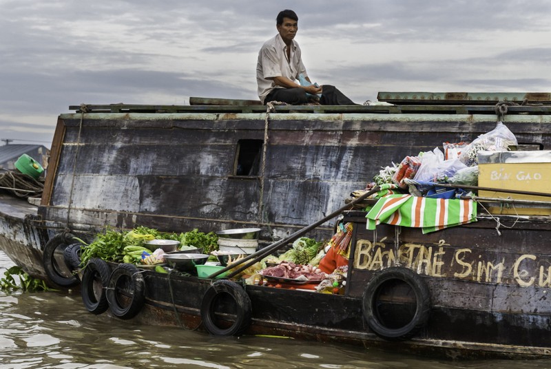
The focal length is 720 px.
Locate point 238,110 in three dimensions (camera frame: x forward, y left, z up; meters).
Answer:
(9.23, 0.48, 0.96)

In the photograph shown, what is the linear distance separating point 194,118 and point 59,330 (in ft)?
10.8

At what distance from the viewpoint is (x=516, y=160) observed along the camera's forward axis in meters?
6.06

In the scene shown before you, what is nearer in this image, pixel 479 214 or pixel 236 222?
pixel 479 214

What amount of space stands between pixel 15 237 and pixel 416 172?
22.9 ft

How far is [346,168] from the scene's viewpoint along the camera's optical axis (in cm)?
837

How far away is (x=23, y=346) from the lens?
682 cm

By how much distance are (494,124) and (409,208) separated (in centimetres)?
223

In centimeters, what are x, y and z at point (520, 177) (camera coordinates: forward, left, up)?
(602, -206, 6)

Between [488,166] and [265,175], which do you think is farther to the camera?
[265,175]

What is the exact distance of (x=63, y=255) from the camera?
977 cm

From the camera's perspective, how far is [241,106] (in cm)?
912

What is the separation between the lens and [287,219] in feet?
28.1

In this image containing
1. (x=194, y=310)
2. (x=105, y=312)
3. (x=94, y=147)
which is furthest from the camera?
(x=94, y=147)

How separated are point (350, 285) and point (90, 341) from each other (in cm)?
269

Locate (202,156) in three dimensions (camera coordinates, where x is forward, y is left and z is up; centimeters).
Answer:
(932, 95, 36)

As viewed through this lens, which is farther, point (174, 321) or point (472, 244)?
point (174, 321)

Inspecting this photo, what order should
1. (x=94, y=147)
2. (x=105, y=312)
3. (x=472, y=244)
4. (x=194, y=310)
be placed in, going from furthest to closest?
(x=94, y=147) > (x=105, y=312) > (x=194, y=310) > (x=472, y=244)

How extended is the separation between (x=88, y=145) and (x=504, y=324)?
22.2 ft

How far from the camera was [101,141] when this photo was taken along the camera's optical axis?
33.7 ft

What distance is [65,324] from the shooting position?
7.96 metres

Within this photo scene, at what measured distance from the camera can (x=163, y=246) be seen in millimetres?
8094

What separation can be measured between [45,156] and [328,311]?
405 inches
